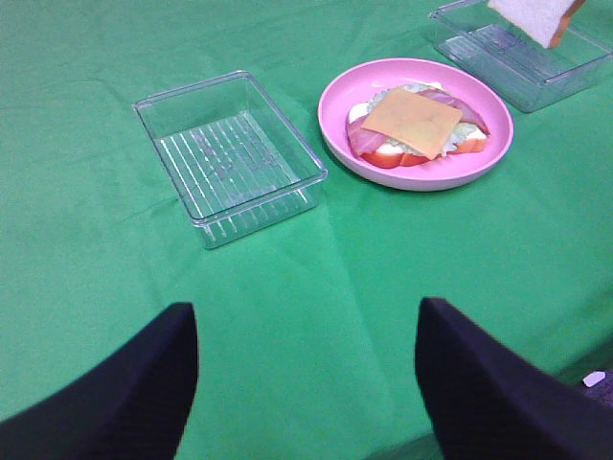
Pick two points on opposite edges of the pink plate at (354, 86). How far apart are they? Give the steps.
Real span ~ 20.8 cm
Opposite edges: (320, 124), (512, 124)
Apparent span = 512 - 320 = 192 px
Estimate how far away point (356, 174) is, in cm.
50.4
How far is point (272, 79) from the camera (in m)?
0.62
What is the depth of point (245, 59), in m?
0.65
